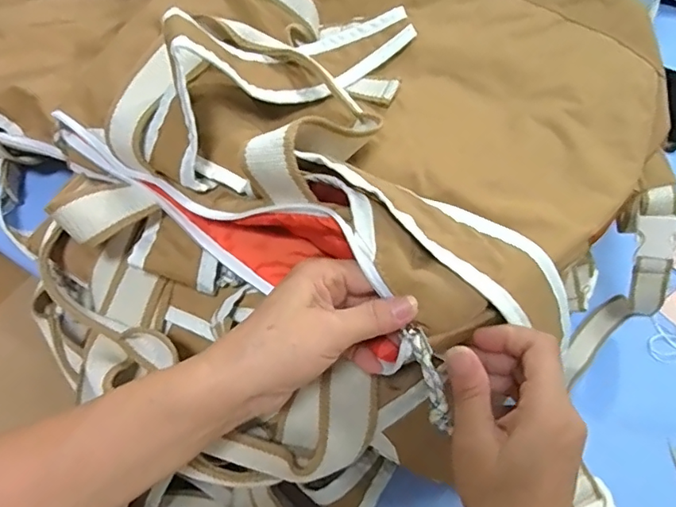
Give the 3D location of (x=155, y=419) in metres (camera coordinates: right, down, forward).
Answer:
(-0.090, 0.082, 0.267)

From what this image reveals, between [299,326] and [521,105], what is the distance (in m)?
0.266

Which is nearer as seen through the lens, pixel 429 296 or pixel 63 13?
pixel 429 296

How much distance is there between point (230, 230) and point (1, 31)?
449mm

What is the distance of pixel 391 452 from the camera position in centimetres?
36.0

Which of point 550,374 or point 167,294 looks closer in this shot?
point 550,374

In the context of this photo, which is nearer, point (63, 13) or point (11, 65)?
point (11, 65)

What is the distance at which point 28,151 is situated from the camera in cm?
52.8

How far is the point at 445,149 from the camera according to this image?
389 millimetres

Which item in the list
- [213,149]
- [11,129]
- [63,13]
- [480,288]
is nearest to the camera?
[480,288]

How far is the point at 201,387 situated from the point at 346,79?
274mm

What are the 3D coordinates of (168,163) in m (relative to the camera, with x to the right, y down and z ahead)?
(-0.119, -0.063, 0.380)

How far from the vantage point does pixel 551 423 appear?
0.852 feet

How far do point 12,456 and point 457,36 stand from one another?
0.426 metres

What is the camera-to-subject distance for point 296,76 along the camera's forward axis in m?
0.418

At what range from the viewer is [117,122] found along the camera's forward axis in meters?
0.384

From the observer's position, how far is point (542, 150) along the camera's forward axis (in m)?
0.395

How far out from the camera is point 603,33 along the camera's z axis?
438 millimetres

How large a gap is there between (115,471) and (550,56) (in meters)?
0.423

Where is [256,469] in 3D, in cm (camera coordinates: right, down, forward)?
(-5.1, 13.7, 34.0)

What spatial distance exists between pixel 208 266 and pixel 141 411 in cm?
13.0

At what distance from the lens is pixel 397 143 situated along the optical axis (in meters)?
0.392

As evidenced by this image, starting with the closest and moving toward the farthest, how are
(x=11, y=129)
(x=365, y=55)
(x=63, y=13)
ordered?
(x=365, y=55), (x=11, y=129), (x=63, y=13)
